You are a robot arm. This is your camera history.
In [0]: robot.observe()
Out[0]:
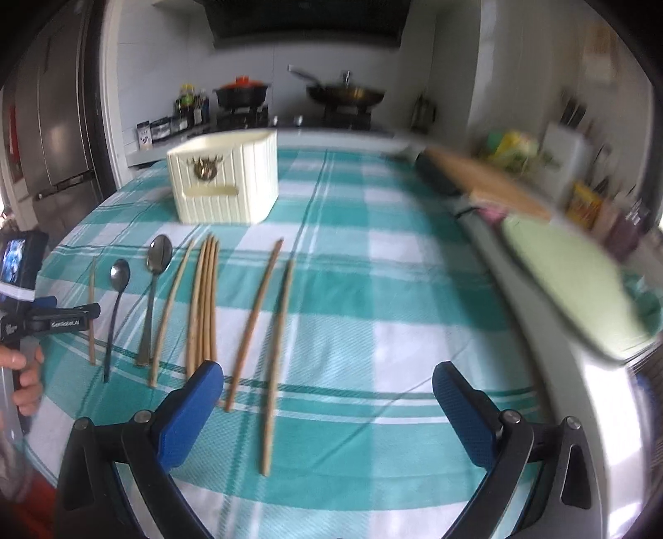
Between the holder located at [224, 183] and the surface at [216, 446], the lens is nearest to the surface at [216, 446].
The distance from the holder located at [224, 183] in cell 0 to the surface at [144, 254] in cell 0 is 160 millimetres.
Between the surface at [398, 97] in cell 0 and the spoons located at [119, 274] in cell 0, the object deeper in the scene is the surface at [398, 97] in cell 0.
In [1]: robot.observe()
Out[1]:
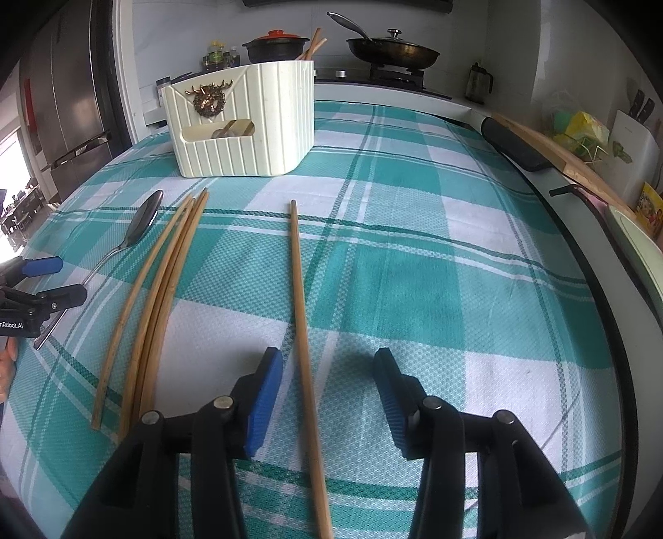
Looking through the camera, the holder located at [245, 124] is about 207 millimetres away.
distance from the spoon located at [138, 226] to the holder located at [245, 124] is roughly 143 millimetres
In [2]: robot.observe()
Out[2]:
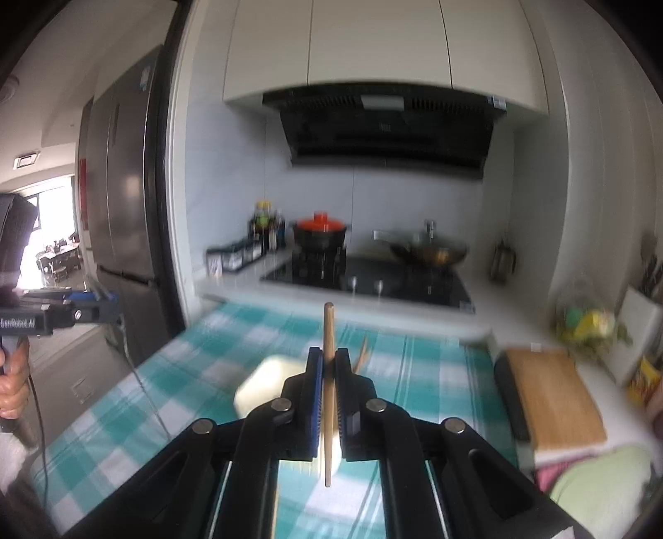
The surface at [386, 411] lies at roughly 75 millimetres from the camera.
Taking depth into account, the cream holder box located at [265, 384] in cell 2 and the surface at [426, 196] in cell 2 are 1045 millimetres apart.
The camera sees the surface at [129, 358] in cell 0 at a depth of 189 millimetres.
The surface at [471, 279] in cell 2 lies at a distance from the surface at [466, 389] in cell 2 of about 645 millimetres.
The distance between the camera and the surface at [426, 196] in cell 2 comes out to 1061 millimetres.
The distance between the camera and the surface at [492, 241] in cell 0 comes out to 289 millimetres.
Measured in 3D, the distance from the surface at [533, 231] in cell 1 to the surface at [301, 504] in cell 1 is 304 millimetres.
